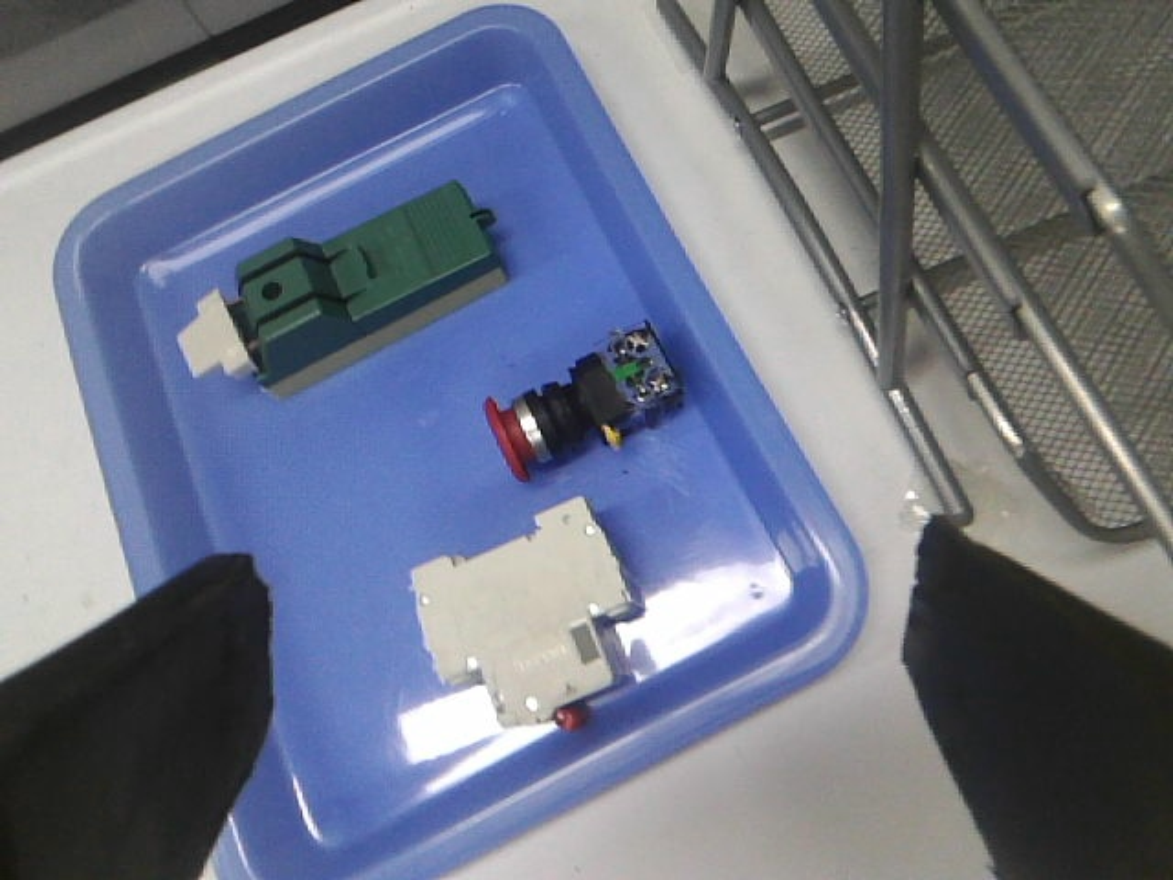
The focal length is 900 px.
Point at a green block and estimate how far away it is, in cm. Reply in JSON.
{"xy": [360, 294], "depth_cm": 38.3}
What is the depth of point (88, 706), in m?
0.070
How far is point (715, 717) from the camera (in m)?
0.314
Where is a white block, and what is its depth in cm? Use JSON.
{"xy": [525, 637], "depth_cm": 32.2}
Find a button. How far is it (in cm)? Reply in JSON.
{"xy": [583, 400], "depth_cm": 35.5}
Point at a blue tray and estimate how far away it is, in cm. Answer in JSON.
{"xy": [770, 461], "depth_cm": 33.6}
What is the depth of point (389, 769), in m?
0.351
